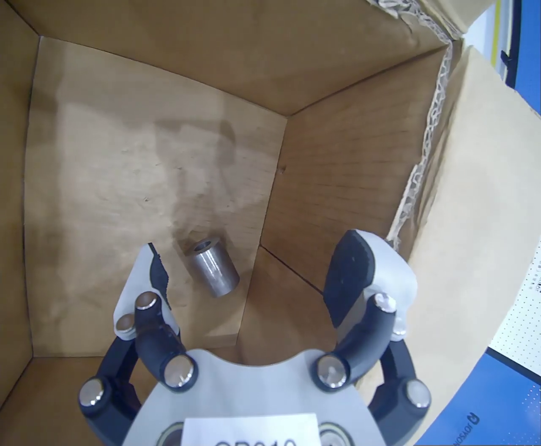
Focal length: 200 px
Would you say the spot at pixel <482, 312> lies more than 10 centimetres from where the camera is?

Yep

